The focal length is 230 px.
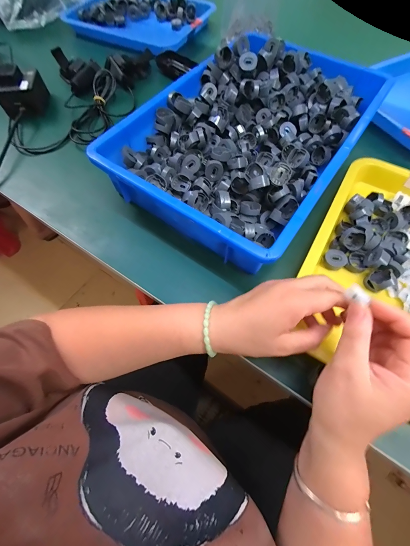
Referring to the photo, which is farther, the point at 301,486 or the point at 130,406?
the point at 130,406

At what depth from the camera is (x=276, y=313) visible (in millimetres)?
210

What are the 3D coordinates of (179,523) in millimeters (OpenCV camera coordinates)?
(-20, 198, 185)

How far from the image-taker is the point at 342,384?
0.624ft

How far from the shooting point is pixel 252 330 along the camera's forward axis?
212 mm

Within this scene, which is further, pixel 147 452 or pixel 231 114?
pixel 231 114

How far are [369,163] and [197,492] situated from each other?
0.482 m

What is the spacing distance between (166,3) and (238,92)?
47.3 centimetres

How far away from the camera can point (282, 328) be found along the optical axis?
21.1cm

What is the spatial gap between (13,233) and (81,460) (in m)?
1.265

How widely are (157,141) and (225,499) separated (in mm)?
449

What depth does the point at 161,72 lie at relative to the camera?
516 mm

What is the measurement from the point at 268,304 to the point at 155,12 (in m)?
0.812

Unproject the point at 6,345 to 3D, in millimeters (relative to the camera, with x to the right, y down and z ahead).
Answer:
(-187, 68, 220)

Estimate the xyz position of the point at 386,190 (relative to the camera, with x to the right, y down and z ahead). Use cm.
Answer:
(28.7, -13.0, 36.8)

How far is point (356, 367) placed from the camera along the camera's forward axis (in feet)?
0.614

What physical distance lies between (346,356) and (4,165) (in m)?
0.544

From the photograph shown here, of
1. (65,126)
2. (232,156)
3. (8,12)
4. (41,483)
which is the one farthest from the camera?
(8,12)

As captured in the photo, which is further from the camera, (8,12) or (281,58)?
(8,12)

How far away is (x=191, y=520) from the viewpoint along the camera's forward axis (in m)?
0.190

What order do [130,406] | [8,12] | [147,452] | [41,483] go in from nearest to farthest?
[41,483]
[147,452]
[130,406]
[8,12]

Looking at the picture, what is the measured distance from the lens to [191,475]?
22.2 cm

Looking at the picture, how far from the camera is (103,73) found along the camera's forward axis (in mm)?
471
